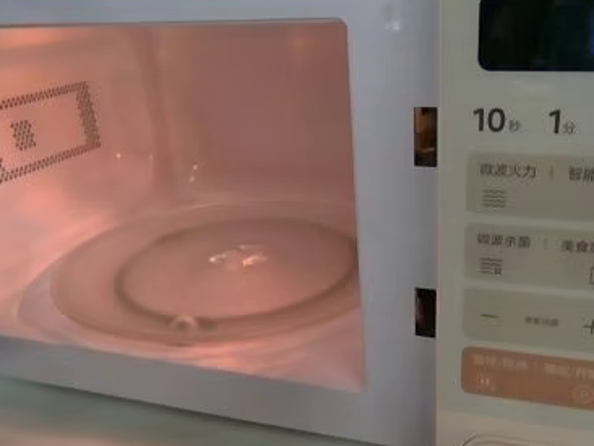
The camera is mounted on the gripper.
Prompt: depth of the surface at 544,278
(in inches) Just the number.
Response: 8.9

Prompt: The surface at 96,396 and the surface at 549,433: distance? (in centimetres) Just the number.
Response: 28.4

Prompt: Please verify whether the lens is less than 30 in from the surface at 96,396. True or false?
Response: True.

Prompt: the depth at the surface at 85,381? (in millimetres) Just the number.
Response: 369

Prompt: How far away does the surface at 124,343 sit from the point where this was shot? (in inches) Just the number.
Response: 14.3

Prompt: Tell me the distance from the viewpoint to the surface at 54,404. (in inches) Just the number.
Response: 16.1

